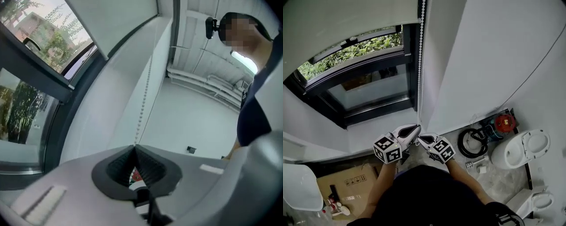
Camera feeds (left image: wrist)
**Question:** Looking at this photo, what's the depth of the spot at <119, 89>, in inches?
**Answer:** Around 10.6 inches.

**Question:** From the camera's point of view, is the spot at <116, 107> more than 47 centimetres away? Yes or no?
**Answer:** No.

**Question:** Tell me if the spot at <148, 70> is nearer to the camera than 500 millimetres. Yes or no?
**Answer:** Yes.

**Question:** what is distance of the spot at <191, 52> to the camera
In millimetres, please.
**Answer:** Around 1190 millimetres.

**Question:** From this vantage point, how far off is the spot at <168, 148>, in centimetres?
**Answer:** Around 159.3 centimetres.

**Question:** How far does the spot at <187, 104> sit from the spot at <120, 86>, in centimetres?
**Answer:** Around 200.5 centimetres.

